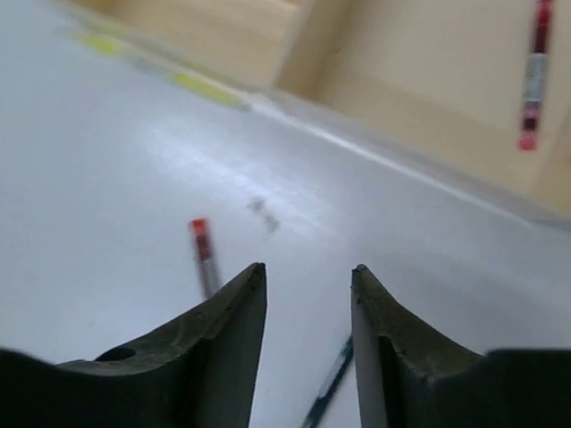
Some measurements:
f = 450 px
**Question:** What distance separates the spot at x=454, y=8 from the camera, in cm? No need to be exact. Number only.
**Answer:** 28

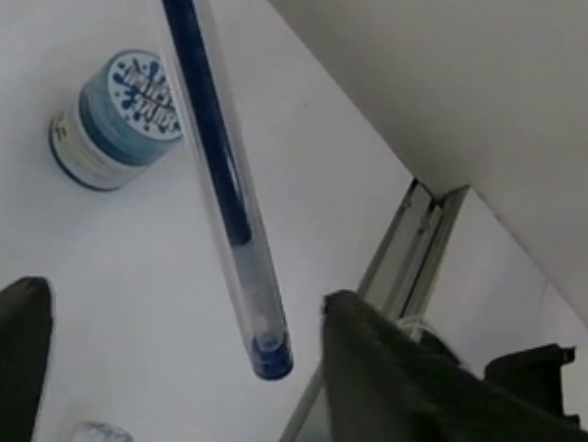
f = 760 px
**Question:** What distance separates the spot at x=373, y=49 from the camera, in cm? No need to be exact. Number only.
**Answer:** 73

